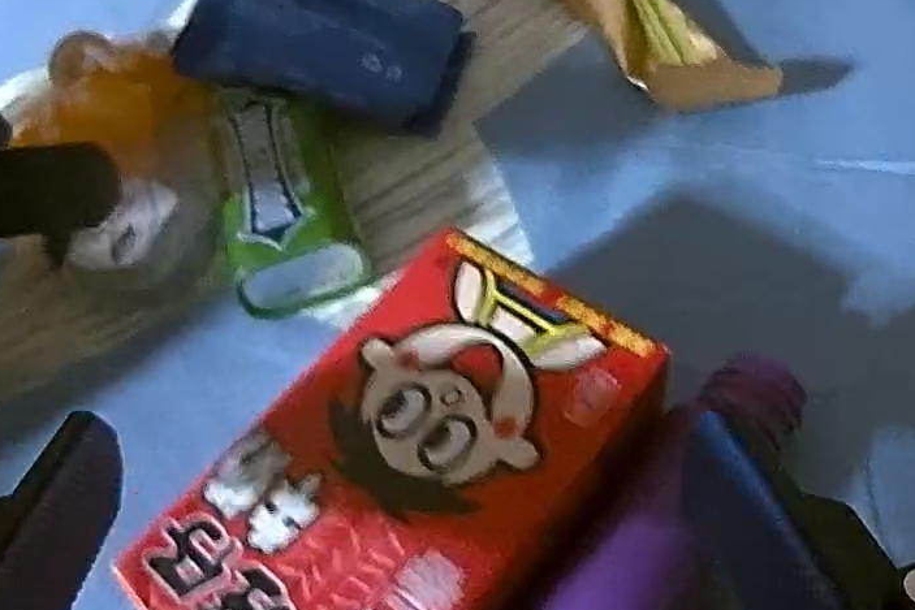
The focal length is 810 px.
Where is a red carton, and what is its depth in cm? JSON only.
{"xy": [405, 485], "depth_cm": 11.7}
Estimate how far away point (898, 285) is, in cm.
15.0
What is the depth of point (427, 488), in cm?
11.6
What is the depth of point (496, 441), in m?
0.119
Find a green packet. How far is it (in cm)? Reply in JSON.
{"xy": [290, 238], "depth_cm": 17.4}
